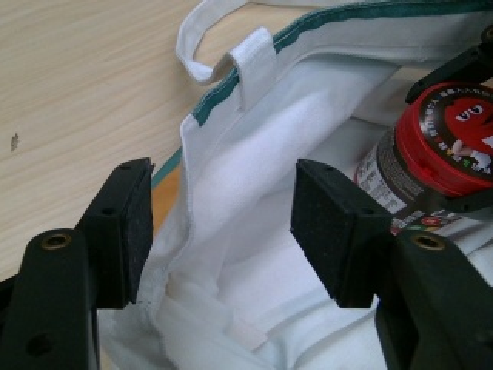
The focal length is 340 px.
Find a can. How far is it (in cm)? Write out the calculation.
Pixel: (452, 151)
Edges: (414, 104), (471, 193)
Span in the image = √((471 - 414)² + (193 - 104)²) = 106 px
Actual span ≈ 5.2 cm
Distance from the camera = focal length × actual span / span in the image = 340 × 5.2 / 106 = 16.7 cm
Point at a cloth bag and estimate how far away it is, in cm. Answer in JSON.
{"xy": [234, 310], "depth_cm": 19.5}
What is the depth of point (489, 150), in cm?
15.9
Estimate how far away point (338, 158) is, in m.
0.243
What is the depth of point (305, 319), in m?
0.187
